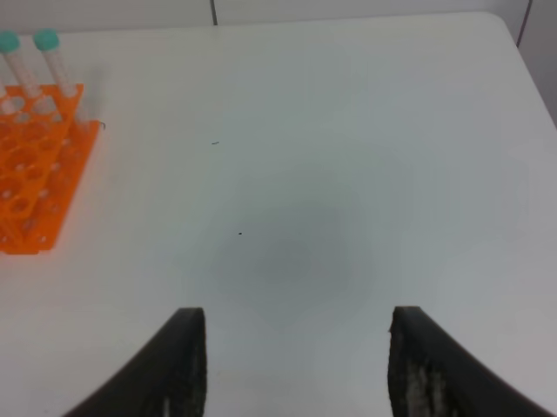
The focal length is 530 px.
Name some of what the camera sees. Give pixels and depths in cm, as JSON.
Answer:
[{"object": "rack", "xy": [31, 173], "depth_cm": 45.4}]

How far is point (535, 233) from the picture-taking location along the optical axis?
17.53 inches

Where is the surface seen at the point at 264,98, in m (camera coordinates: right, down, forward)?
(-0.018, -0.123, 0.588)

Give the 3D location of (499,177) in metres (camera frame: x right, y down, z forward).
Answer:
(0.201, -0.029, 0.490)

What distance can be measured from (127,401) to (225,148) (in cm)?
46.6

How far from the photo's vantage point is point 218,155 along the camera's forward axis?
1.738 feet

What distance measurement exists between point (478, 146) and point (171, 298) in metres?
0.324

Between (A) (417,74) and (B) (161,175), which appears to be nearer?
(B) (161,175)

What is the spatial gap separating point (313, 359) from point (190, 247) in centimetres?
14.6

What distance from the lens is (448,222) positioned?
456mm

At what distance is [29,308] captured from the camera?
421 mm

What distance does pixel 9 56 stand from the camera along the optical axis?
49.2 cm

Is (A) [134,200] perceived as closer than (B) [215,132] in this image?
Yes

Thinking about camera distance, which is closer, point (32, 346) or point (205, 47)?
point (32, 346)

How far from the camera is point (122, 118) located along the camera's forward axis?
57.5 cm

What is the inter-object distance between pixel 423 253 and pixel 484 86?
24.9 cm

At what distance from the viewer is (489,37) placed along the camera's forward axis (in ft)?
2.125

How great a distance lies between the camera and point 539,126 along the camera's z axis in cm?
53.6
